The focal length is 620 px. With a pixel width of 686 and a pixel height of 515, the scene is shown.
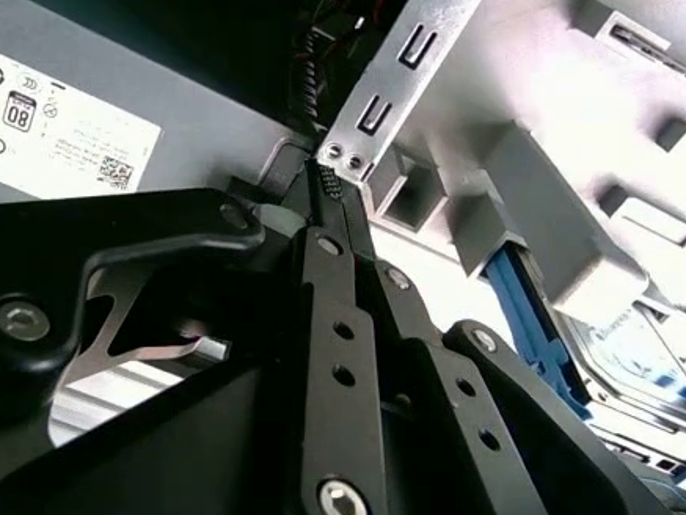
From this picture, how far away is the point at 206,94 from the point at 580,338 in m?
0.209

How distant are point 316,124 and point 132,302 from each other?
0.119 m

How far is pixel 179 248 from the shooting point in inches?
3.83

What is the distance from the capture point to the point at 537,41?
33.0cm

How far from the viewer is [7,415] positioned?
68 millimetres

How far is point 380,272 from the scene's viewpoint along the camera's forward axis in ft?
0.409

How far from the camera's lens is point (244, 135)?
19.1 cm

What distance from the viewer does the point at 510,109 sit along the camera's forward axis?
13.77 inches

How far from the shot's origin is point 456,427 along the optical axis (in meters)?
0.085

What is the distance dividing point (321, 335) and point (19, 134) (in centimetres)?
14.7

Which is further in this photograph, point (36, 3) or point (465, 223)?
point (465, 223)

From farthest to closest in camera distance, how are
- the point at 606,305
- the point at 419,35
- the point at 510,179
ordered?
the point at 510,179, the point at 606,305, the point at 419,35

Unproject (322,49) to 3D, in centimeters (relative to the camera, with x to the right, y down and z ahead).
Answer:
(-0.9, -9.2, 27.2)

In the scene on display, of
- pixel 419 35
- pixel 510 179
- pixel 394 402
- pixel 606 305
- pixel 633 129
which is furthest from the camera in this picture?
pixel 633 129

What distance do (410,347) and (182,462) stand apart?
0.046 meters

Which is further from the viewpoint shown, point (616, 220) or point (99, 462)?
point (616, 220)

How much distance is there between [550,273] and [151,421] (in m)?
0.218

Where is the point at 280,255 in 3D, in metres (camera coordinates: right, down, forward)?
(-0.012, 0.000, 0.117)

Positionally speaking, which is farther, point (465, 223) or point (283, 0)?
point (465, 223)

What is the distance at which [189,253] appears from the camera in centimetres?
9.9

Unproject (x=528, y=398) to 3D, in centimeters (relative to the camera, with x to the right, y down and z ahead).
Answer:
(3.1, 2.3, 10.8)

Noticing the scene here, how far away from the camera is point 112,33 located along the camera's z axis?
17.6 centimetres

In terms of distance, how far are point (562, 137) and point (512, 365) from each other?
27.6cm
